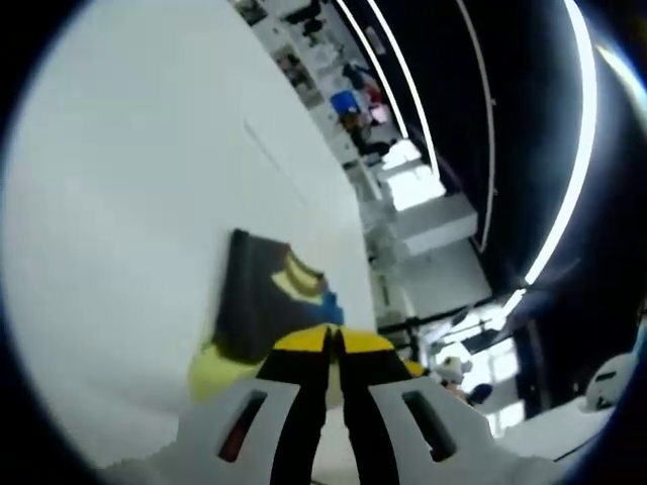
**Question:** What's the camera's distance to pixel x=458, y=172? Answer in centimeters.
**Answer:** 425.5

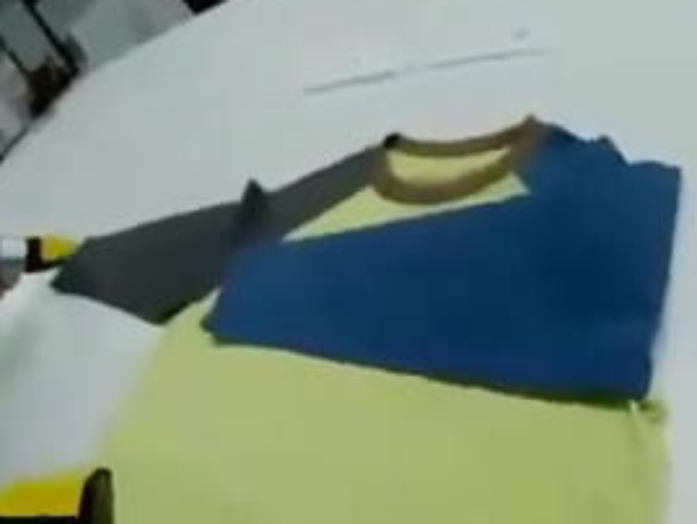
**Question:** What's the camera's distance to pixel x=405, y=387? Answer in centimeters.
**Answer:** 28.2

